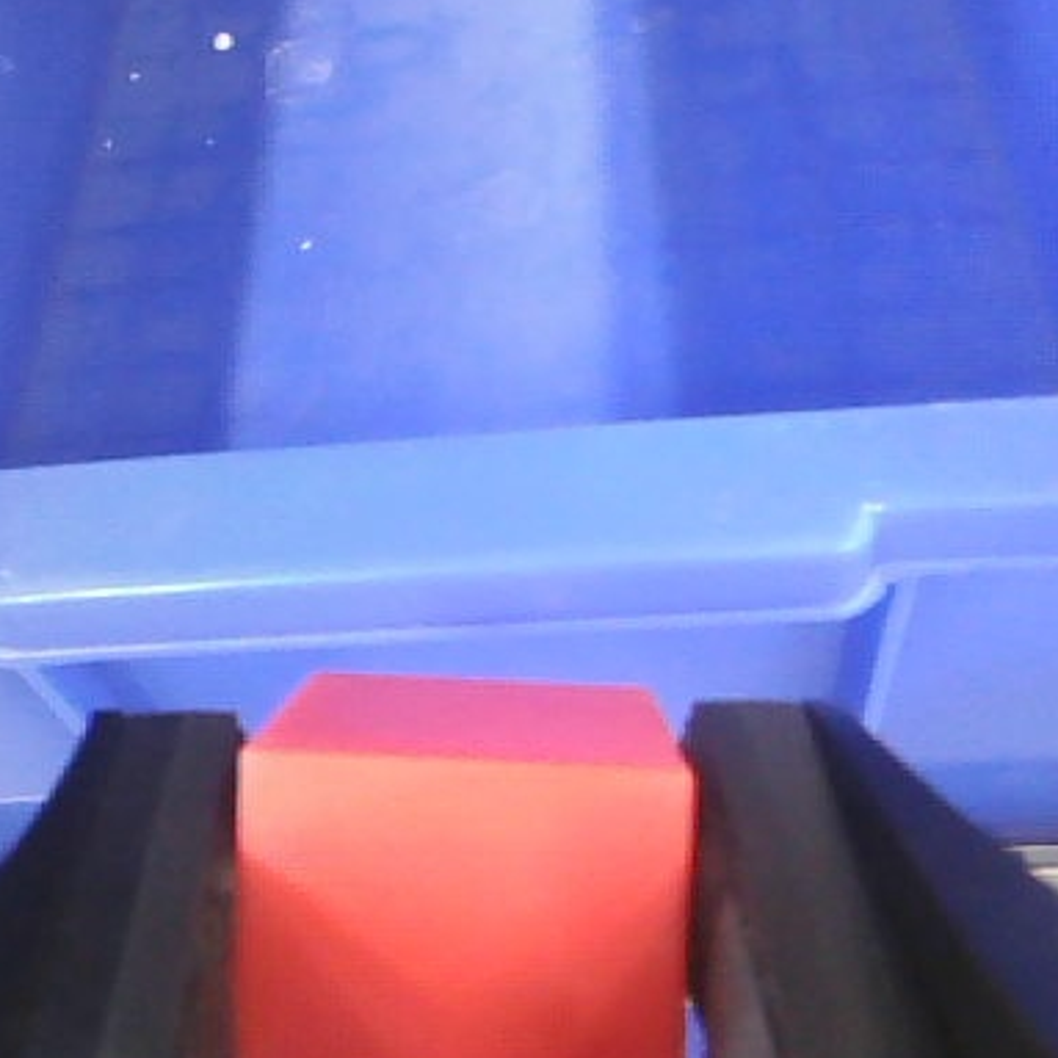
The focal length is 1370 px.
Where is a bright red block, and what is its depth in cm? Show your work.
Pixel: (462, 904)
Endpoints: (236, 904), (689, 913)
Span in pixels = sqrt((689 - 236)**2 + (913 - 904)**2) = 453 px
Actual span ~ 3.0 cm
Depth = focal length * actual span / span in pixels = 1370 * 3.0 / 453 = 9.1 cm
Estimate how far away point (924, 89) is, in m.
0.459
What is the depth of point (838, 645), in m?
0.224
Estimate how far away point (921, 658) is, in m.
0.227
